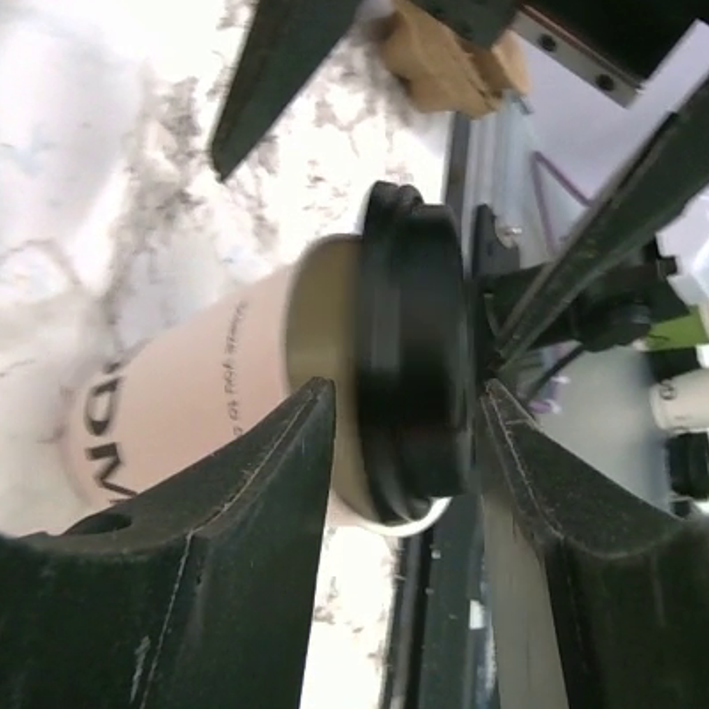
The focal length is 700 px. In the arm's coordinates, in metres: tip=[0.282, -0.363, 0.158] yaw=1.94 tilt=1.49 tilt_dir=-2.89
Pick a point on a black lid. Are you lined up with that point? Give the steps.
Black lid: pixel (414, 331)
Going straight down, the gripper lands at: (356, 409)
Error right in the image ≈ 0.005 m
Error up in the image ≈ 0.019 m
Image right, in the arm's axes = (cos(yaw), sin(yaw)) = (cos(1.94), sin(1.94)) = (-0.361, 0.933)
Image up, in the arm's axes = (-sin(yaw), cos(yaw)) = (-0.933, -0.361)
Move = error right × image right + error up × image up = 0.005 × (-0.361, 0.933) + 0.019 × (-0.933, -0.361) = (-0.020, -0.002) m
Goal = tip + move = (0.282, -0.363) + (-0.020, -0.002) = (0.262, -0.365) m
Length of the move = √((-0.020)² + (-0.002)²) = 0.02010 m
Lined up (within 0.02 m)? 0.02010 ≥ 0.02, so no
